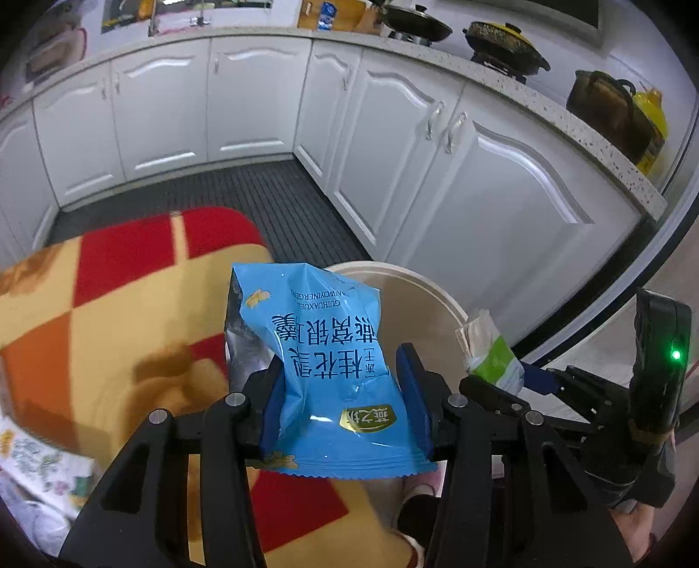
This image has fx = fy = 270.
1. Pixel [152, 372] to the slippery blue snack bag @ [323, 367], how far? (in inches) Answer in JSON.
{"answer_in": 5.7}
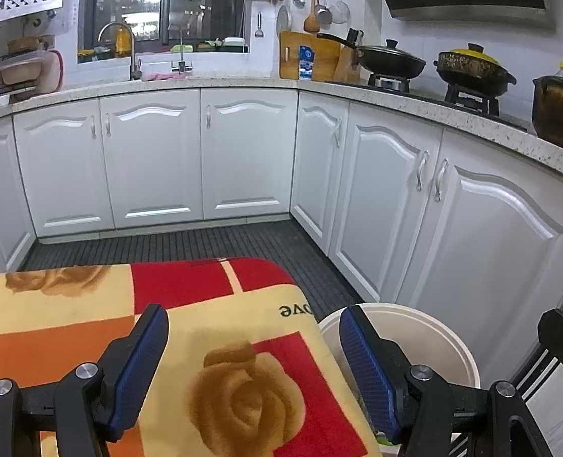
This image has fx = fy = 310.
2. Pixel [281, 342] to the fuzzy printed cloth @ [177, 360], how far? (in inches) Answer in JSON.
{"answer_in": 4.3}
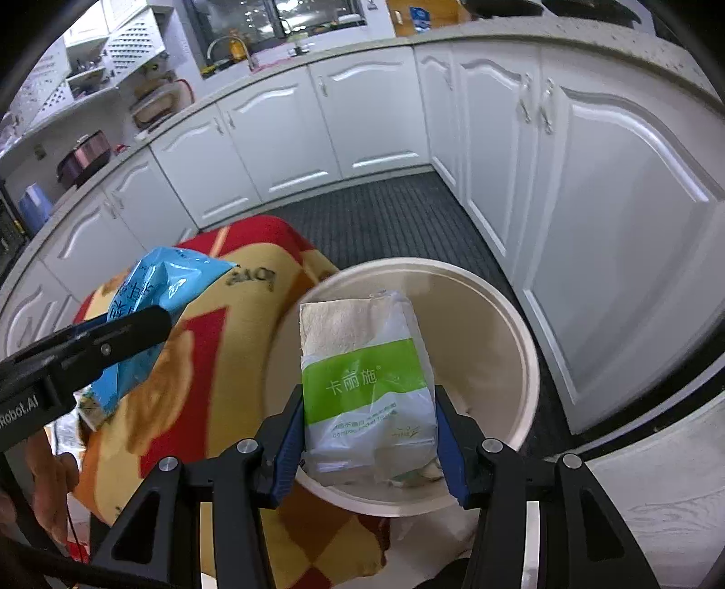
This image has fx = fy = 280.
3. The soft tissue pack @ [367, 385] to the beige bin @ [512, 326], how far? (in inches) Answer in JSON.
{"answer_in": 8.0}
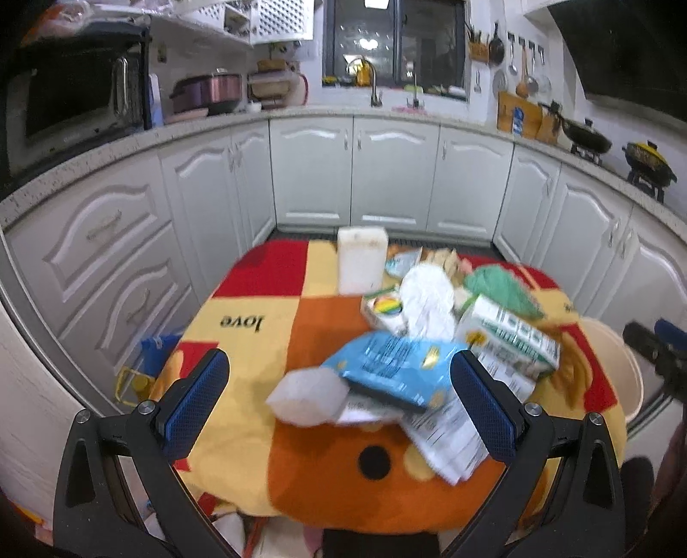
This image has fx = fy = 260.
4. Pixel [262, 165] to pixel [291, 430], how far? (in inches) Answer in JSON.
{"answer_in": 52.2}
